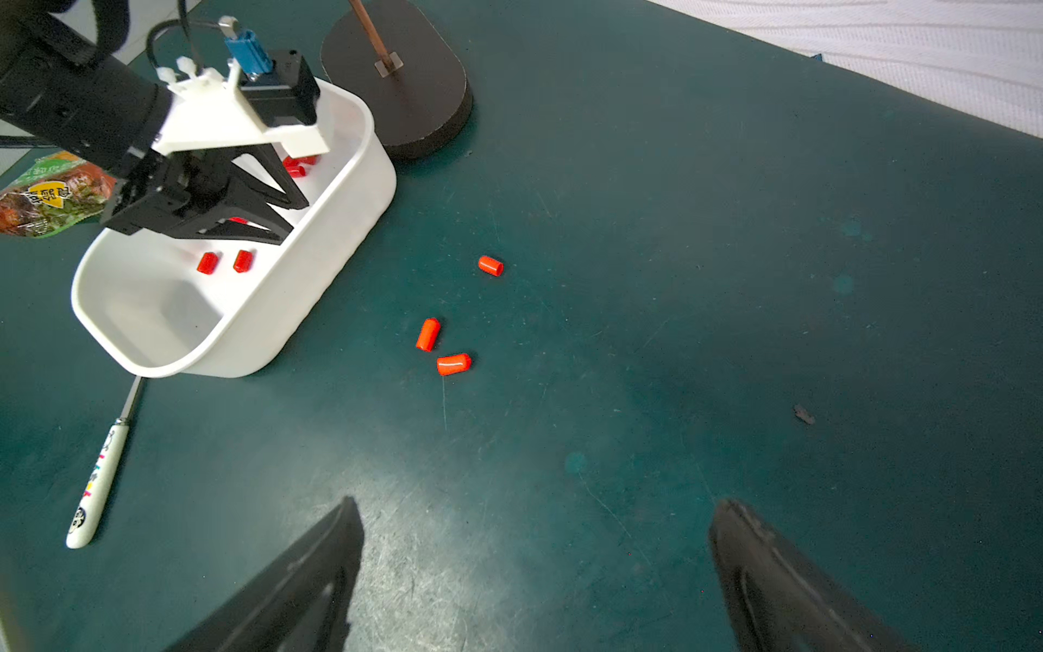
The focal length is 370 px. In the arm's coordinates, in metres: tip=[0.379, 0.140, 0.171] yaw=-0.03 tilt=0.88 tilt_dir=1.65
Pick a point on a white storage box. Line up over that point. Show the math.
White storage box: at (171, 320)
Spot straight below the gripper: (560, 504)
Offset right in the image ~ -0.340 m
Offset up in the image ~ 0.133 m
Image right, in the arm's axes = (cos(yaw), sin(yaw)) = (cos(-0.03), sin(-0.03)) = (1.000, -0.030)
Image up, in the arm's axes = (-sin(yaw), cos(yaw)) = (0.030, 1.000)
Move = offset right * image right + offset up * image up = -0.340 * (1.000, -0.030) + 0.133 * (0.030, 1.000) = (-0.336, 0.143) m
Goal = tip + move = (0.379, 0.140) + (-0.336, 0.143) = (0.043, 0.283) m
Distance to move = sqrt((-0.336)**2 + 0.143**2) = 0.365 m
Lined up already (within 0.02 m)? 0.365 >= 0.02, so no
